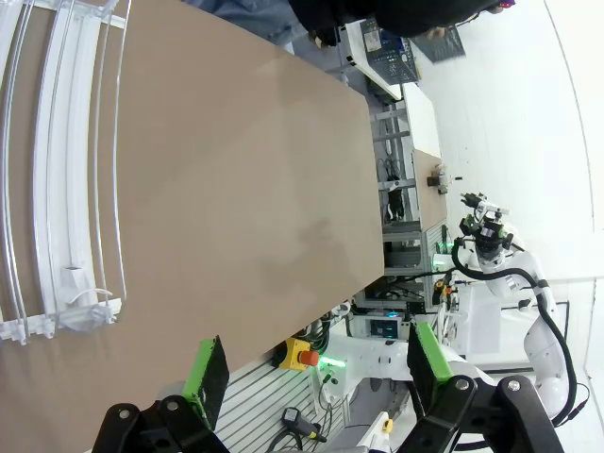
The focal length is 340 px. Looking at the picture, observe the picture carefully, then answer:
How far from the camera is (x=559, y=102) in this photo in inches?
122.81

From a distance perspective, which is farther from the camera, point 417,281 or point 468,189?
point 468,189

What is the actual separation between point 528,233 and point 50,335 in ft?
14.621

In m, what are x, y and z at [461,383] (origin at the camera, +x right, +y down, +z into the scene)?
(0.052, 0.048, 0.103)

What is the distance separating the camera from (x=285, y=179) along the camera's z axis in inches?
25.89

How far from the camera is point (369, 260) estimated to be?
1.016 meters

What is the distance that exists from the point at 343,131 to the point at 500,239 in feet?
1.696

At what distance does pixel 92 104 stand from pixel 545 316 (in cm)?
108.0

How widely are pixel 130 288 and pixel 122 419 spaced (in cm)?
32.7

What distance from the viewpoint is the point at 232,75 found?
532 millimetres

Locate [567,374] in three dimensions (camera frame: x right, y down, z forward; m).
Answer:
(0.659, 0.332, 0.647)

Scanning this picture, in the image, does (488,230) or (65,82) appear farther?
(488,230)

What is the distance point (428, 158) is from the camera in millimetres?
2963

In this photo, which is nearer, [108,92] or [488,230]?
[108,92]

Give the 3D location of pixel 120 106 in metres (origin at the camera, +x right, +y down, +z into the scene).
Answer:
(-0.234, -0.171, 0.355)

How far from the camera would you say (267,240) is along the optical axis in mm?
603

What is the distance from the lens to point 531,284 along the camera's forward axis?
2.778 feet

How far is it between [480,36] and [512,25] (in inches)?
19.54

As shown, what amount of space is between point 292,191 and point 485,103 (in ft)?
13.474

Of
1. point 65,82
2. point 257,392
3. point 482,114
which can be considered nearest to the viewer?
point 65,82

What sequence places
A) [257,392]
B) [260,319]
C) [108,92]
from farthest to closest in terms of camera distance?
[257,392] → [260,319] → [108,92]

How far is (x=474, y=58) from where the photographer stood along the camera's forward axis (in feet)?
11.884

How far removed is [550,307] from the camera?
0.785m
